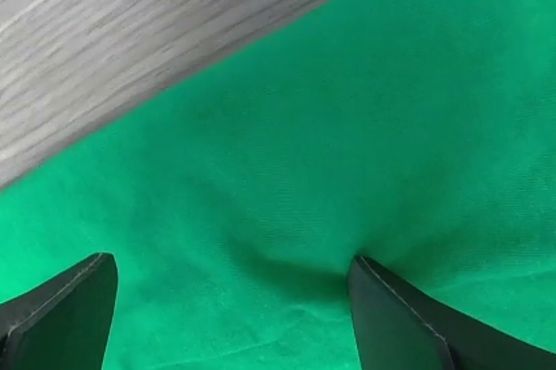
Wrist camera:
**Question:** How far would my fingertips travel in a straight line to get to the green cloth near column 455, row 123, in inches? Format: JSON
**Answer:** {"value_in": 2.8}

